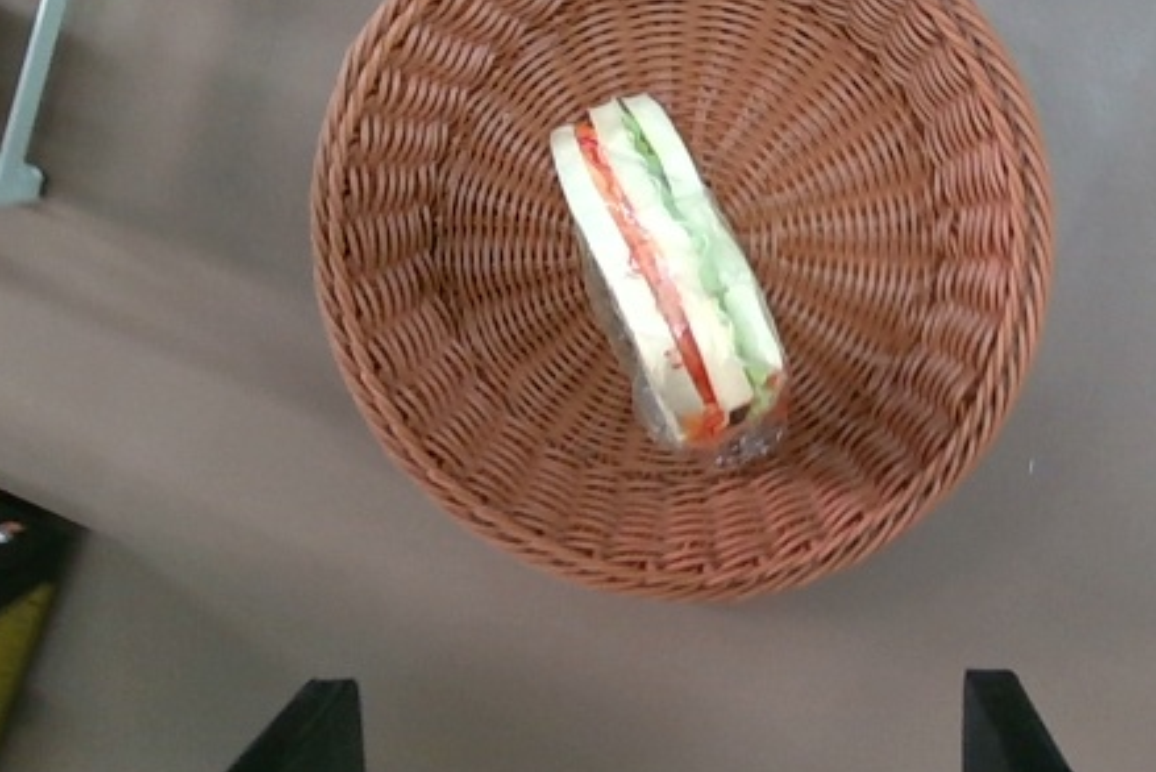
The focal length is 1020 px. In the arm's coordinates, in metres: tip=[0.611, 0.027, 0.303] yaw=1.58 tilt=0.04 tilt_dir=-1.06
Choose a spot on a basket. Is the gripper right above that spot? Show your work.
Basket: pixel (936, 67)
Where the gripper would land: (710, 371)
Gap right in the image ≈ 0.087 m
Gap up in the image ≈ 0.102 m
Image right, in the arm's axes = (cos(yaw), sin(yaw)) = (cos(1.58), sin(1.58)) = (-0.009, 1.000)
Image up, in the arm's axes = (-sin(yaw), cos(yaw)) = (-1.000, -0.009)
Move = gap right · image right + gap up · image up = 0.087 · (-0.009, 1.000) + 0.102 · (-1.000, -0.009) = (-0.103, 0.086) m
Target = tip + move = (0.611, 0.027) + (-0.103, 0.086) = (0.508, 0.113) m
Length of the move = √((-0.103)² + 0.086²) = 0.134 m
Lined up (within 0.02 m)? 0.134 ≥ 0.02, so no
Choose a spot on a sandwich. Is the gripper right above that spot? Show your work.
Sandwich: pixel (667, 272)
Where the gripper would land: (710, 371)
Gap right in the image ≈ -0.017 m
Gap up in the image ≈ 0.030 m
Image right, in the arm's axes = (cos(yaw), sin(yaw)) = (cos(1.58), sin(1.58)) = (-0.009, 1.000)
Image up, in the arm's axes = (-sin(yaw), cos(yaw)) = (-1.000, -0.009)
Move = gap right · image right + gap up · image up = -0.017 · (-0.009, 1.000) + 0.030 · (-1.000, -0.009) = (-0.030, -0.017) m
Target = tip + move = (0.611, 0.027) + (-0.030, -0.017) = (0.581, 0.010) m
Length of the move = √((-0.030)² + (-0.017)²) = 0.034 m
Lined up (within 0.02 m)? 0.034 ≥ 0.02, so no
